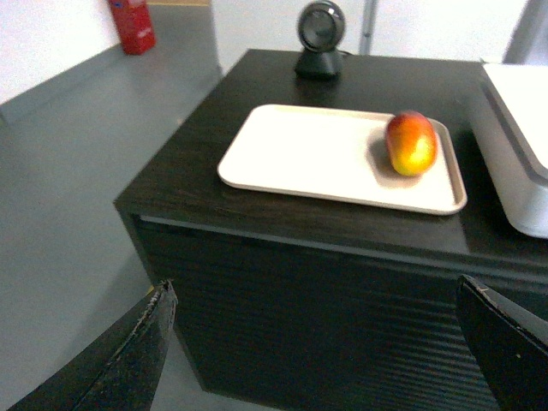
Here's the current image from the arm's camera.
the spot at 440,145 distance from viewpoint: 49.9 cm
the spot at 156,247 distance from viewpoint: 45.9 cm
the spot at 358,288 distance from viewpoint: 40.8 cm
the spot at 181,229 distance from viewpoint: 42.6 cm
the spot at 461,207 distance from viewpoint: 39.1 cm
